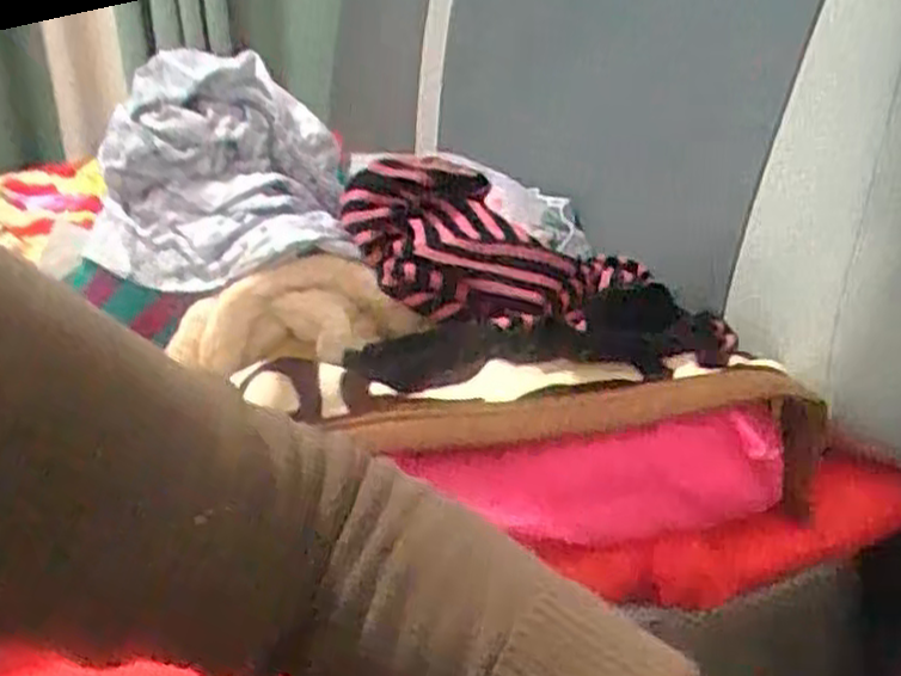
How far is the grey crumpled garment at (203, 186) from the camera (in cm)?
67.0
